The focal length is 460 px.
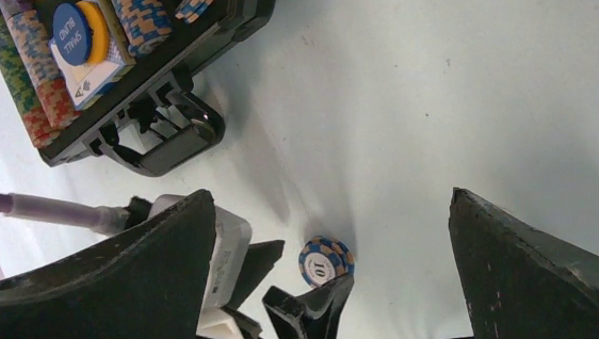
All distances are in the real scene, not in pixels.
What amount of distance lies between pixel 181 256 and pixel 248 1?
0.215 m

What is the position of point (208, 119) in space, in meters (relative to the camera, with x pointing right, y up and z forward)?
(-0.072, 0.040, 0.370)

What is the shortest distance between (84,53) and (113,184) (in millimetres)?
199

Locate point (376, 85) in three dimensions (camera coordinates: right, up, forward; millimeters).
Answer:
(51, 55, 298)

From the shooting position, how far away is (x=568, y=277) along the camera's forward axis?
0.241ft

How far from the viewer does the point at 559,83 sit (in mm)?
233

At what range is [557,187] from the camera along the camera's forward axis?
249mm

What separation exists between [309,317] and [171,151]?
0.227 meters

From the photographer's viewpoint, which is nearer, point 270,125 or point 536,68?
point 536,68

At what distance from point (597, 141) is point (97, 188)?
0.508m

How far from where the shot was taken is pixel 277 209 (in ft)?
1.264

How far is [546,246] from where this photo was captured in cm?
9.0

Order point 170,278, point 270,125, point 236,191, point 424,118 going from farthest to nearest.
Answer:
point 236,191 → point 270,125 → point 424,118 → point 170,278

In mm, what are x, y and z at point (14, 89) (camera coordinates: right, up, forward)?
(-276, 79, 460)

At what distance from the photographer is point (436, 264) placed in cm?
31.0

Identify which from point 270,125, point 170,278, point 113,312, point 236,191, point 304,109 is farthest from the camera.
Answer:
point 236,191

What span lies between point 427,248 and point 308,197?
0.328 ft

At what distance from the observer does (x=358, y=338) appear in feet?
1.222

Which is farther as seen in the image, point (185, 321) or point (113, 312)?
point (185, 321)

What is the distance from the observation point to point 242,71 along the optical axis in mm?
366

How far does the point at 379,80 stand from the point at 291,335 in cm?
16.3

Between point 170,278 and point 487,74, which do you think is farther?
point 487,74

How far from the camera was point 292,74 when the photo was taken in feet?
1.105
